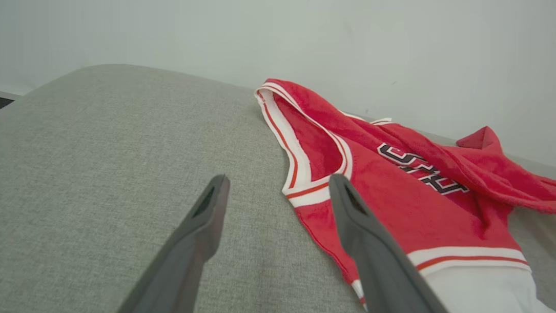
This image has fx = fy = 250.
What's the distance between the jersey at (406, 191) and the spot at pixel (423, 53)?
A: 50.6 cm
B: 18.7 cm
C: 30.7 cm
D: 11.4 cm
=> A
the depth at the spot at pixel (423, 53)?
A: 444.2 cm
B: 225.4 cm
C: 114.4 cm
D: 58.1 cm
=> D
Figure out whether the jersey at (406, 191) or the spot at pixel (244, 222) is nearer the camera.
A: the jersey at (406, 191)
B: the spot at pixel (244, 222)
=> B
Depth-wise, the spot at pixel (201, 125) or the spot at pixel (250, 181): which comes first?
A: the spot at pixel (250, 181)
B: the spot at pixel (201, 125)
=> A
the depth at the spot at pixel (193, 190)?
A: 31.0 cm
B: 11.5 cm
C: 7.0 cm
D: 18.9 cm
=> D
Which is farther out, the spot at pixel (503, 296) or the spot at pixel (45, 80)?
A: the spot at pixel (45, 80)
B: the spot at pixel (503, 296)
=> A
